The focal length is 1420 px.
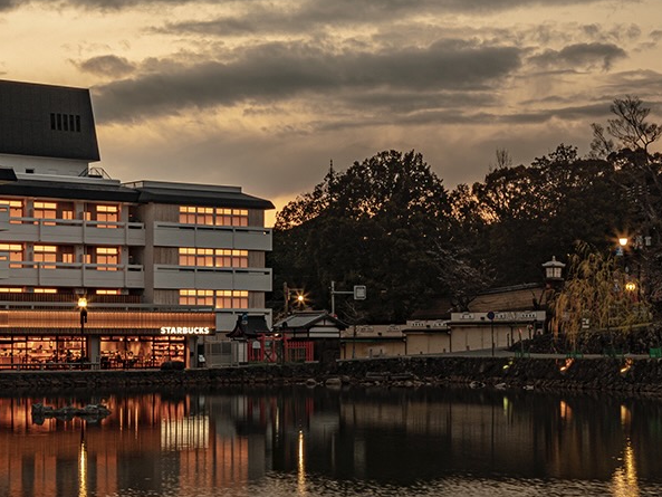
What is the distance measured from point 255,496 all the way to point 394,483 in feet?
15.9

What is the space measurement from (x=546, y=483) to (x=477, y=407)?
34646 millimetres

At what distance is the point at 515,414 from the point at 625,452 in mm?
20102

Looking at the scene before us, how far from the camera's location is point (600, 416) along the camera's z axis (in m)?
68.8

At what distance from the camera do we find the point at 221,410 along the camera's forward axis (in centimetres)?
7912

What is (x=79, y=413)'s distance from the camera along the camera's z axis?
74.0 meters

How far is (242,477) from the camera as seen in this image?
46777mm

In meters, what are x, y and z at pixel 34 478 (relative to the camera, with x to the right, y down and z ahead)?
(-9.23, 7.22, 46.48)

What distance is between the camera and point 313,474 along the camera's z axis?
47.6m

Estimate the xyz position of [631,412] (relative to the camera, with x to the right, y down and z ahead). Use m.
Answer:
(14.97, 8.23, 70.05)

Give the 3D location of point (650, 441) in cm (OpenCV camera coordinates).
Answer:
(1246, 758, 5479)

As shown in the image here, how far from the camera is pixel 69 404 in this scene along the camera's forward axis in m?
77.0

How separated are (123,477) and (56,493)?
4.16m

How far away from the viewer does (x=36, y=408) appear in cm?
7357

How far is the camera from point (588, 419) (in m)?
66.9

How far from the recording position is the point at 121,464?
5080 centimetres
